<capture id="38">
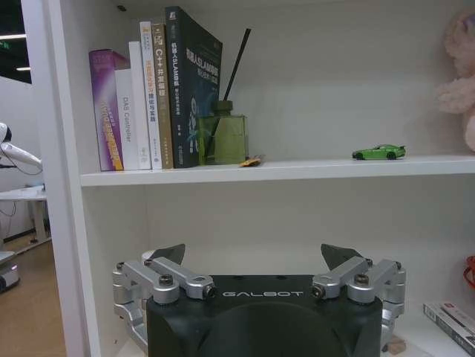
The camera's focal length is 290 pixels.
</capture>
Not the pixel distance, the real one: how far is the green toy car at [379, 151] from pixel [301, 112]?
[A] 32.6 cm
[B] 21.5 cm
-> B
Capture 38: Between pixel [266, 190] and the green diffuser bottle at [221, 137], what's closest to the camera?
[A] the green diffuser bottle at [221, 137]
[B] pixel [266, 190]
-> A
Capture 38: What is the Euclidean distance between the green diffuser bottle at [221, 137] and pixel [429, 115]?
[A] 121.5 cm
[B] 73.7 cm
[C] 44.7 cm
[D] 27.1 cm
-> C
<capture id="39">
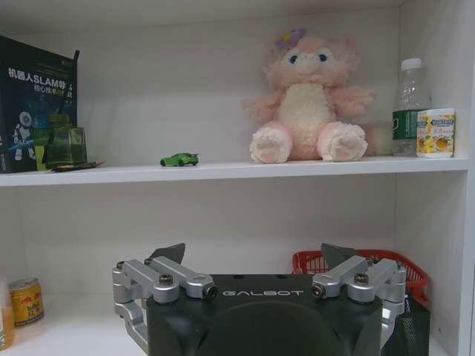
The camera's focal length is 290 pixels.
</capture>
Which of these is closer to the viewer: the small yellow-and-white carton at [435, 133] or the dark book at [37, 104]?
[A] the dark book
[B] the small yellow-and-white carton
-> B
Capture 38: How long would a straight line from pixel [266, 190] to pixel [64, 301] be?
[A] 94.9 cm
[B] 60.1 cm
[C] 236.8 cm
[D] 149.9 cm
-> B
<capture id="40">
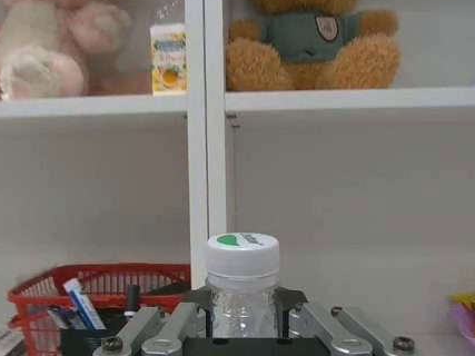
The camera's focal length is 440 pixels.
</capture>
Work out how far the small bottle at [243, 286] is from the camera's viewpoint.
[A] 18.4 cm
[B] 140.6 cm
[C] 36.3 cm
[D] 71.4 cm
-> A
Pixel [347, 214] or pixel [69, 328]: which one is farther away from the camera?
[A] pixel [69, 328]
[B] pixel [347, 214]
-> B
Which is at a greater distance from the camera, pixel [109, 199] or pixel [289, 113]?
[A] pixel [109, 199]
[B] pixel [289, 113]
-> A
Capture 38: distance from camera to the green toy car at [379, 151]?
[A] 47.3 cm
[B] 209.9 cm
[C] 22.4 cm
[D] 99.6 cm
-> A
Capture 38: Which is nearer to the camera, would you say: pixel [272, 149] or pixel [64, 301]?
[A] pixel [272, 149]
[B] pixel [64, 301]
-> A
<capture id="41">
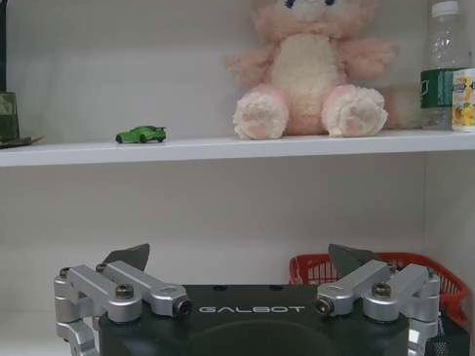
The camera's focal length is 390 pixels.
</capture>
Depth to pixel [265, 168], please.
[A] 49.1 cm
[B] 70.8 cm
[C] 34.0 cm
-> B
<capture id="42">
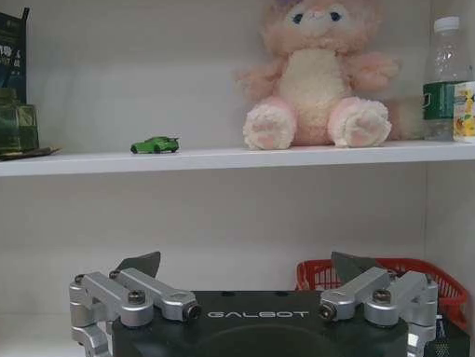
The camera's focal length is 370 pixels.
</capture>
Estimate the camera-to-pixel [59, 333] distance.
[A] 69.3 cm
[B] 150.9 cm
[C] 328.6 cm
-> A
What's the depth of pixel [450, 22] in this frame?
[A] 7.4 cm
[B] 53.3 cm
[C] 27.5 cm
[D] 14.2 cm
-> B
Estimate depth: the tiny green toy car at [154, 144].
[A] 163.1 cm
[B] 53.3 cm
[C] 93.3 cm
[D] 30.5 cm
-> B
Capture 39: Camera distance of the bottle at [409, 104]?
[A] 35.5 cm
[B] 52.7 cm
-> B
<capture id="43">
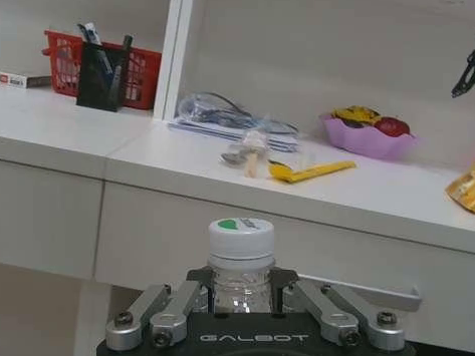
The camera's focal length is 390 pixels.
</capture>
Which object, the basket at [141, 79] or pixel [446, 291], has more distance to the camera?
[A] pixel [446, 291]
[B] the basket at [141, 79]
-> B
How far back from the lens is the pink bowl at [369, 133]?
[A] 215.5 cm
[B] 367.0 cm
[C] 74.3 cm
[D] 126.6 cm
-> C
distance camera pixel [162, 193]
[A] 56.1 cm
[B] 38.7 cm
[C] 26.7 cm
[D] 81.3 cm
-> B
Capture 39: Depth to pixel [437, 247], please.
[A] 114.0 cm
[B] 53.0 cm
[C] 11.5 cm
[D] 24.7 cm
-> B
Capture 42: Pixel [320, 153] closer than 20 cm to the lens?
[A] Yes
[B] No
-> B
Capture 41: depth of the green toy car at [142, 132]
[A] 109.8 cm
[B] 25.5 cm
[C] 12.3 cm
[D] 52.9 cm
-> D
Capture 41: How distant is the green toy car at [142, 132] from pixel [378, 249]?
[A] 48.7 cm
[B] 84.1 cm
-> A
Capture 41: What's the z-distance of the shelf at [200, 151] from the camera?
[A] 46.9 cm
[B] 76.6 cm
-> A
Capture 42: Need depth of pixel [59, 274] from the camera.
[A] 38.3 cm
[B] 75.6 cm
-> B
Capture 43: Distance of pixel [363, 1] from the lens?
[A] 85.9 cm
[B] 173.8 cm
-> A
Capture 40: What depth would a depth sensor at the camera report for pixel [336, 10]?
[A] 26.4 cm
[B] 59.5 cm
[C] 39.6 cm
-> B
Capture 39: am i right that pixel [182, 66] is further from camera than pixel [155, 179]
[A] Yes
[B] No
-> A
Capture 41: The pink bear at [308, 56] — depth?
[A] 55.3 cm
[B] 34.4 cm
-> A
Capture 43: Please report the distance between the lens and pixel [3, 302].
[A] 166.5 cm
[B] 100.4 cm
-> B
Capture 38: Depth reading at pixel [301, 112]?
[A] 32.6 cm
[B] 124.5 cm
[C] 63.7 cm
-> C
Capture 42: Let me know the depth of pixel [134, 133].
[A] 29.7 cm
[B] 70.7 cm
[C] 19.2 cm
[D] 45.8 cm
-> B
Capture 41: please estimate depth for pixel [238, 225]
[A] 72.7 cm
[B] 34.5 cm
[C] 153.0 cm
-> A
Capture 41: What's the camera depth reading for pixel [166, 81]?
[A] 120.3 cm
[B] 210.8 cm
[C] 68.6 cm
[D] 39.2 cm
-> C
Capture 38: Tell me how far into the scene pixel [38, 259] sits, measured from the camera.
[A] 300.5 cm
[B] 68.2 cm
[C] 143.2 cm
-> A
